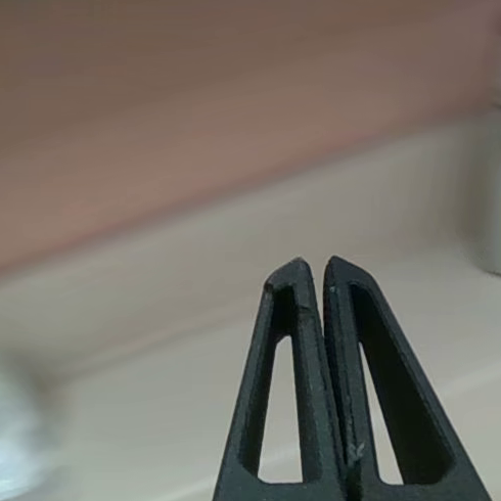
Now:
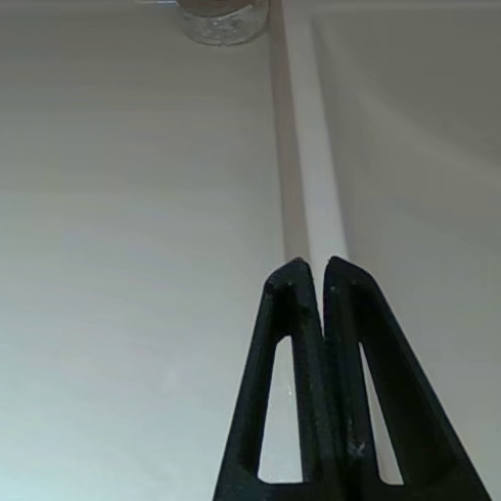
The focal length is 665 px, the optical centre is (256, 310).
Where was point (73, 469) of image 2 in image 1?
out of view
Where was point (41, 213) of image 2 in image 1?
out of view
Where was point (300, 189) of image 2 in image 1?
out of view
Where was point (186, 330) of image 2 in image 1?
out of view
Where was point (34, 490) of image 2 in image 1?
out of view
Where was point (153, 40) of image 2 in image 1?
out of view
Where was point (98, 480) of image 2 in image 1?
out of view
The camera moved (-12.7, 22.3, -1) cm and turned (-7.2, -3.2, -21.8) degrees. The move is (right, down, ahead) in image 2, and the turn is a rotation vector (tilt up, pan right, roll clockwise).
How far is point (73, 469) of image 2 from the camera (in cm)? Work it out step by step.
Same point in image 1: out of view, so can't triangulate
Depth ≈ 27.6 cm
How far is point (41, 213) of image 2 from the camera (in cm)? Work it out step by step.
Same point in image 1: out of view, so can't triangulate
Depth ≈ 37.6 cm
